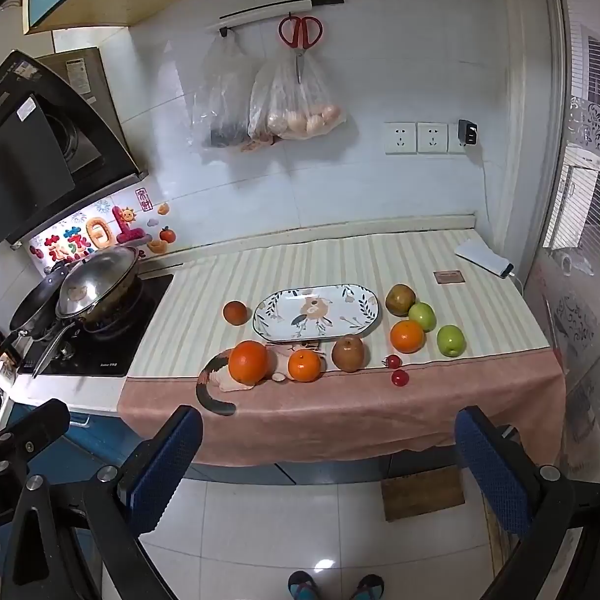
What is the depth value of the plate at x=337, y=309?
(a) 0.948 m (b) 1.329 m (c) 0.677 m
c
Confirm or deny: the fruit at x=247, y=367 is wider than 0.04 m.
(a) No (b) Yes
b
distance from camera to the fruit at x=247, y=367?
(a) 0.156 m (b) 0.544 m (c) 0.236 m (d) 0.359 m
b
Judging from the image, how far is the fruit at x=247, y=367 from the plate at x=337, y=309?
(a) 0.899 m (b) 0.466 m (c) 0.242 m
c
